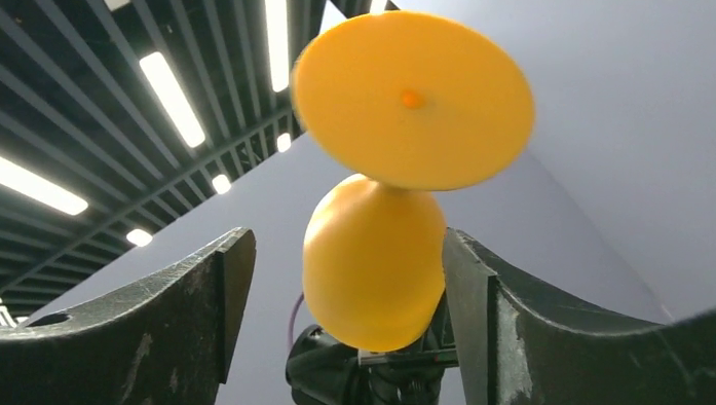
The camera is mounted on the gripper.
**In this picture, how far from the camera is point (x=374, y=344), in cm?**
24.3

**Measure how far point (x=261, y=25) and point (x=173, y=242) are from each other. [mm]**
2008

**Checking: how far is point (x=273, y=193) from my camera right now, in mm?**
914

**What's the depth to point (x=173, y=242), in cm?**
88.9

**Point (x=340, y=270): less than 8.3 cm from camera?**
no

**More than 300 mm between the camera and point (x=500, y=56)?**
no

